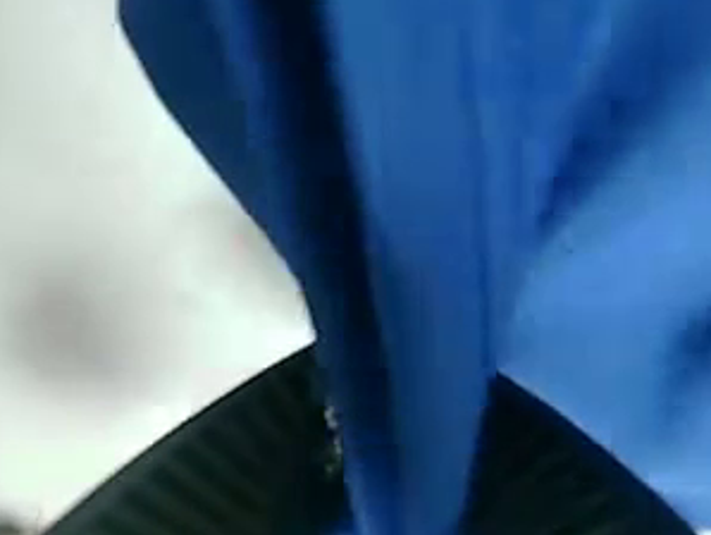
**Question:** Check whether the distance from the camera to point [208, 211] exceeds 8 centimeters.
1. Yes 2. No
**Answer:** 1. Yes

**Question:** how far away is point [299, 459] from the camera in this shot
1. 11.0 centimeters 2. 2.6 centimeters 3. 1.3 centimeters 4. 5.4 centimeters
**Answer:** 1. 11.0 centimeters

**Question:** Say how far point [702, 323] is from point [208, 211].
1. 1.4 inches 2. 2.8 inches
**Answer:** 2. 2.8 inches

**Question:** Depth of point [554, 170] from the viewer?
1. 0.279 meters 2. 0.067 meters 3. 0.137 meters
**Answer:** 3. 0.137 meters

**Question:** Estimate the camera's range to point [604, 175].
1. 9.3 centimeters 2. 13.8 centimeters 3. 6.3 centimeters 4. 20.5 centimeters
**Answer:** 2. 13.8 centimeters

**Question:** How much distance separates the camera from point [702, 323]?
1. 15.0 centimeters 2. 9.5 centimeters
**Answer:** 1. 15.0 centimeters

